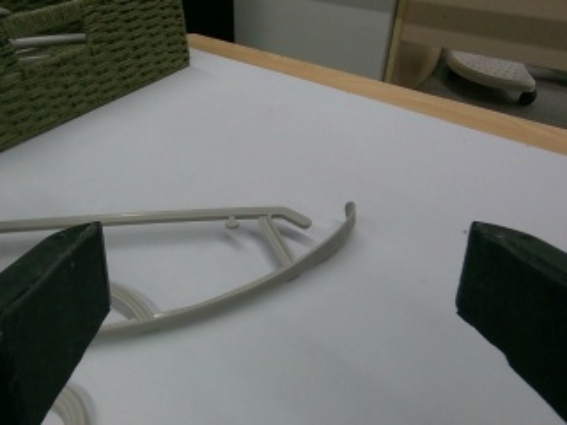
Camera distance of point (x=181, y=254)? 11.3 inches
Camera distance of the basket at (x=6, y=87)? 14.5 inches
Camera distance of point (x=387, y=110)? 17.8 inches
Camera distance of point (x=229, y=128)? 16.7 inches
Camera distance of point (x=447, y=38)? 52.5 inches
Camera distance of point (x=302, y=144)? 15.7 inches
